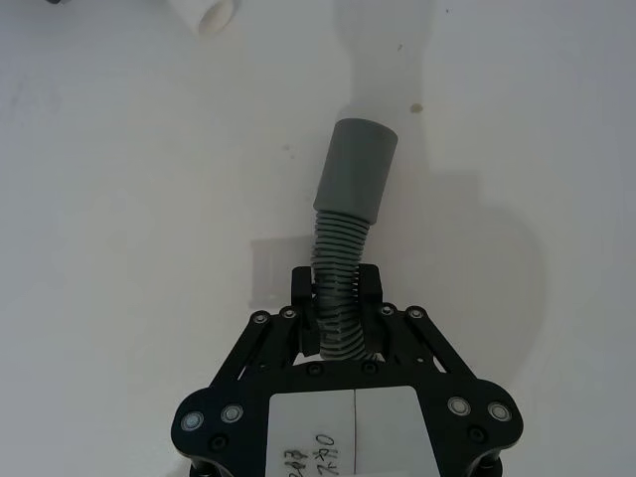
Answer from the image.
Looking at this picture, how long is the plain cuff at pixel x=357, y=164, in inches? close to 1.5 inches
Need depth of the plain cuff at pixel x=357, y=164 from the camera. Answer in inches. 6.2 inches.
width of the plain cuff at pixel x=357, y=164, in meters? About 0.027 meters, judging by the image.
